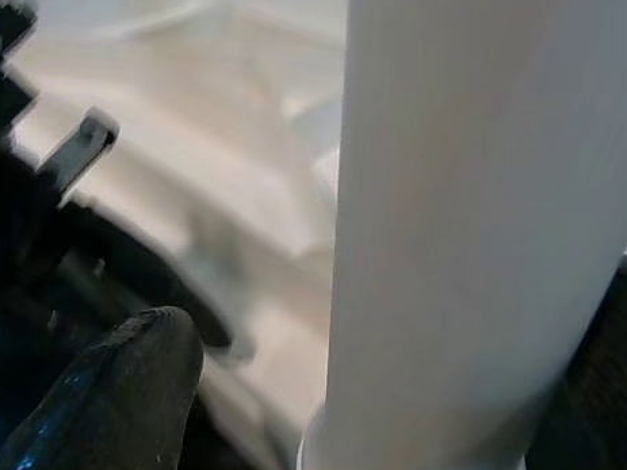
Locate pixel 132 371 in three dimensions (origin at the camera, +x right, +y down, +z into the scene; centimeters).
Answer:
(-2.4, 1.8, 7.3)

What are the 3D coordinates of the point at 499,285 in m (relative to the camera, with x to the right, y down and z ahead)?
(0.020, 0.005, 0.059)

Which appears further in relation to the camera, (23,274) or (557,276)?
(23,274)

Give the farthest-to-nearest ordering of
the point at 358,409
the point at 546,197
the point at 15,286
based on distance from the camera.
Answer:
the point at 15,286
the point at 358,409
the point at 546,197

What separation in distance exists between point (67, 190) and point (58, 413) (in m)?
0.110

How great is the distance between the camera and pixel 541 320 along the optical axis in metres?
0.063

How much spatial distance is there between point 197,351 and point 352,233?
0.128 ft

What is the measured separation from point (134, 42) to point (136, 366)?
308 millimetres

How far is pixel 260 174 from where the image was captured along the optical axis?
0.251m

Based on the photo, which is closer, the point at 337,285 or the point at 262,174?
the point at 337,285

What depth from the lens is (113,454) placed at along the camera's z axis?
0.064 m

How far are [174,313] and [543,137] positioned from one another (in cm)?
6.3

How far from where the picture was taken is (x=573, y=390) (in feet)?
0.230

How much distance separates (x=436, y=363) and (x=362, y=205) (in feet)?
0.070

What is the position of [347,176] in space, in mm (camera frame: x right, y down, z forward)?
(4, -7, 63)

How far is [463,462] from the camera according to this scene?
0.248 feet

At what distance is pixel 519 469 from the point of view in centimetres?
8.5

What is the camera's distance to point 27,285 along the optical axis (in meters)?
0.154

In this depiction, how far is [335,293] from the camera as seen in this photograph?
0.236 ft

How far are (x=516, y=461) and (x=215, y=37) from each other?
1.086 ft

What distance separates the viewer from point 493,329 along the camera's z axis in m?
0.063

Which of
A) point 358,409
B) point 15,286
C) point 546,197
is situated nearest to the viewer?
point 546,197
